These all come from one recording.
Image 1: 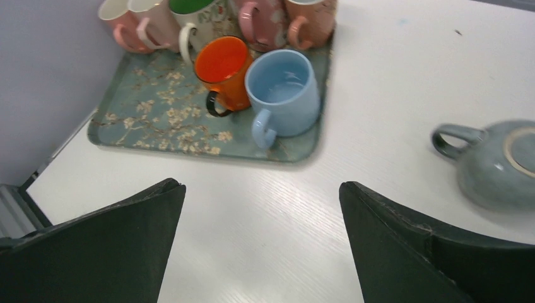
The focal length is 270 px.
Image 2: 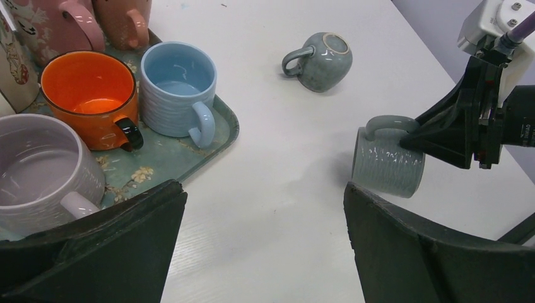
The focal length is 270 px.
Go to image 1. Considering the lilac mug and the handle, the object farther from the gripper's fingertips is the lilac mug.
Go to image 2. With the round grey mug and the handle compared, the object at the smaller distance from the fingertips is the handle.
